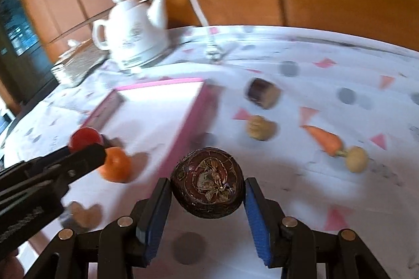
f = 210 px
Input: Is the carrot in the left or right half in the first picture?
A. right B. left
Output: A
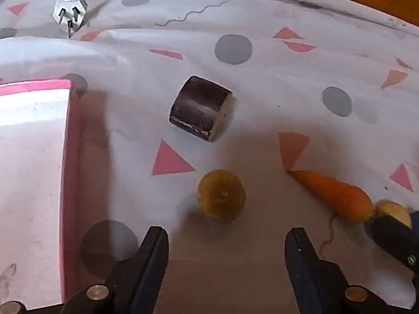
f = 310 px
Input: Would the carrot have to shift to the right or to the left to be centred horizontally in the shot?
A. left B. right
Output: A
